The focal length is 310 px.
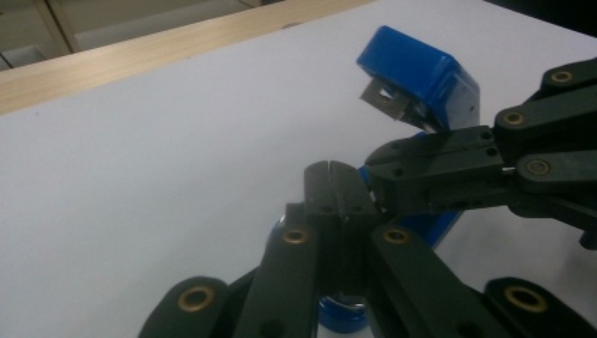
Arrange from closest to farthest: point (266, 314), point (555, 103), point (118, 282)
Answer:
point (266, 314) < point (555, 103) < point (118, 282)

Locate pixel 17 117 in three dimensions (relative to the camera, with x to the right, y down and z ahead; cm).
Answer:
(-17.4, -3.2, 18.8)

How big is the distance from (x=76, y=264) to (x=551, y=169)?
0.176 m

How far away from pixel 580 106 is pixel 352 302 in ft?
0.322

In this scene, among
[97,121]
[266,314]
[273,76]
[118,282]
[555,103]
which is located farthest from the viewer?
[273,76]

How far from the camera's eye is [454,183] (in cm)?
9.3

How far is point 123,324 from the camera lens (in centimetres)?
11.8

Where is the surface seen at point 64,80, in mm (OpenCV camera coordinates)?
(-198, -74, 255)

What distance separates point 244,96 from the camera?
8.75 inches

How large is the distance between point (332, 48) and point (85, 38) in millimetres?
1237

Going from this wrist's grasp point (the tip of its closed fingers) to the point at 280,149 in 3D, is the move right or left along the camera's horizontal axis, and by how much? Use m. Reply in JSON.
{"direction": "left", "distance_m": 0.021}

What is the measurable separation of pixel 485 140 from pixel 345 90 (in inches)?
6.18

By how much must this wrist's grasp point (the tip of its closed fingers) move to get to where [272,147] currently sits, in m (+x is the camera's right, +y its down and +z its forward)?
(-0.026, -0.021, 0.077)

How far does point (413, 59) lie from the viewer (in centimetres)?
8.0

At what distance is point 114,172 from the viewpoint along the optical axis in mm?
167

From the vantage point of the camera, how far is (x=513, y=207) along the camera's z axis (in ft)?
0.304

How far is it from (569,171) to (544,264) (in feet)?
0.332

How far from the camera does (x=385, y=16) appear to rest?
0.344m

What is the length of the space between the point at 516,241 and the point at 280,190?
0.414 ft

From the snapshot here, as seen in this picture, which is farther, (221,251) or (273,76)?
(273,76)

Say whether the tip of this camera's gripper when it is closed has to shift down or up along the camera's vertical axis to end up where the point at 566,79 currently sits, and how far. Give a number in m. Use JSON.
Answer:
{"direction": "up", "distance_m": 0.036}

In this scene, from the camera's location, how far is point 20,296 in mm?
122

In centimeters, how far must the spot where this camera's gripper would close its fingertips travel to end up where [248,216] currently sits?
5.7

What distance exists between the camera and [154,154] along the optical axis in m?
0.179

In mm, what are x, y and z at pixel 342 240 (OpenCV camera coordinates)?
(9, 15, 64)

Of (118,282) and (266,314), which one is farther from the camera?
(118,282)

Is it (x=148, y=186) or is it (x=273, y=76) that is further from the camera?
(x=273, y=76)
